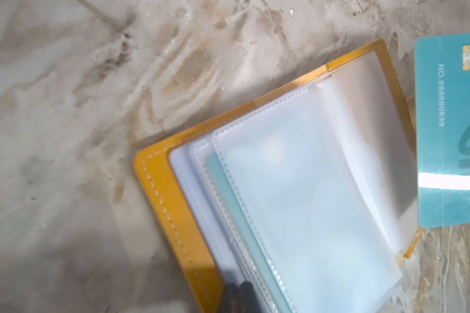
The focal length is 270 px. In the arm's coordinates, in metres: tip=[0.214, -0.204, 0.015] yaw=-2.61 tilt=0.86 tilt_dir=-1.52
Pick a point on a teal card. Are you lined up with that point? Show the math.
Teal card: pixel (469, 128)
Going straight down, the gripper lands at: (224, 299)
Error right in the image ~ 0.111 m
Error up in the image ~ 0.067 m
Image right, in the arm's axes = (cos(yaw), sin(yaw)) = (cos(-2.61), sin(-2.61)) = (-0.862, -0.507)
Image up, in the arm's axes = (-sin(yaw), cos(yaw)) = (0.507, -0.862)
Move = error right * image right + error up * image up = 0.111 * (-0.862, -0.507) + 0.067 * (0.507, -0.862) = (-0.062, -0.114) m
Goal = tip + move = (0.214, -0.204) + (-0.062, -0.114) = (0.152, -0.318) m
Length of the move = sqrt((-0.062)**2 + (-0.114)**2) = 0.130 m
Lined up (within 0.02 m)? 0.130 >= 0.02, so no
